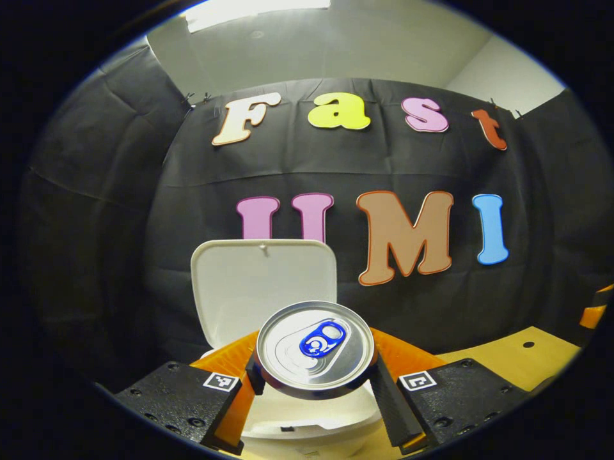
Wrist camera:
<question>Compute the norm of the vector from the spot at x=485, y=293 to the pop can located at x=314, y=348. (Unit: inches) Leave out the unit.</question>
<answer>29</answer>
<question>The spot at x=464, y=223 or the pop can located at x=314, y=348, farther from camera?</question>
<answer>spot at x=464, y=223</answer>
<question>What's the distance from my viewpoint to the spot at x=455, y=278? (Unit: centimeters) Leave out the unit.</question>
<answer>52</answer>
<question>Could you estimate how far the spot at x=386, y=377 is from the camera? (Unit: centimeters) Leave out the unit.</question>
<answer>7</answer>
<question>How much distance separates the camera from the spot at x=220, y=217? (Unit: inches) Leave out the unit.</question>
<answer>25</answer>
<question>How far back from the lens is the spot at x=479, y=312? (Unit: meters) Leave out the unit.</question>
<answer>0.47</answer>
